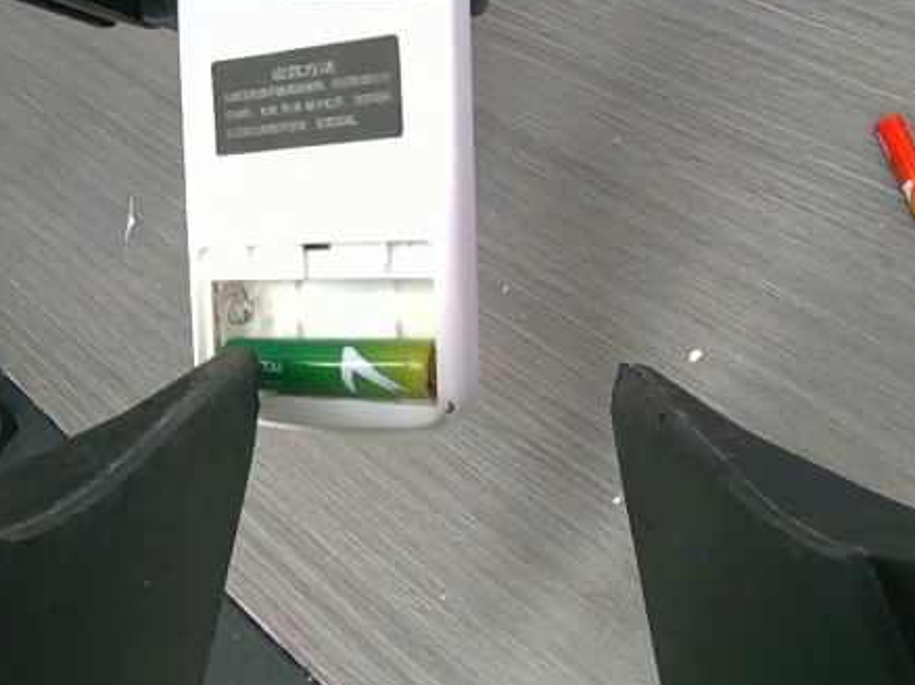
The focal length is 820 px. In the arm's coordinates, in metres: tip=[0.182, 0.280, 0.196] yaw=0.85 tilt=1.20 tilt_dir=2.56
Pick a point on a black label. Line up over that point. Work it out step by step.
Black label: at (335, 92)
Spot straight below the gripper: (432, 377)
Offset right in the picture: about -0.008 m
Offset up in the picture: about 0.044 m
Picture right, in the arm's axes = (cos(yaw), sin(yaw)) = (cos(0.85), sin(0.85)) = (0.660, 0.751)
Picture up, in the arm's axes = (-sin(yaw), cos(yaw)) = (-0.751, 0.660)
Move = offset right * picture right + offset up * picture up = -0.008 * (0.660, 0.751) + 0.044 * (-0.751, 0.660) = (-0.038, 0.023) m
Goal = tip + move = (0.182, 0.280) + (-0.038, 0.023) = (0.144, 0.303) m
Distance to move = sqrt((-0.038)^2 + 0.023^2) = 0.044 m
Lined up before moving (within 0.02 m)? 0.044 >= 0.02, so no
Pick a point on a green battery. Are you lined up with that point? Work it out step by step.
Green battery: at (308, 368)
Spot straight below the gripper: (432, 377)
Offset right in the picture: about -0.019 m
Offset up in the picture: about 0.001 m
Picture right, in the arm's axes = (cos(yaw), sin(yaw)) = (cos(0.85), sin(0.85)) = (0.660, 0.751)
Picture up, in the arm's axes = (-sin(yaw), cos(yaw)) = (-0.751, 0.660)
Move = offset right * picture right + offset up * picture up = -0.019 * (0.660, 0.751) + 0.001 * (-0.751, 0.660) = (-0.013, -0.014) m
Goal = tip + move = (0.182, 0.280) + (-0.013, -0.014) = (0.169, 0.266) m
Distance to move = sqrt((-0.013)^2 + (-0.014)^2) = 0.019 m
Lined up (within 0.02 m)? 0.019 < 0.02, so yes
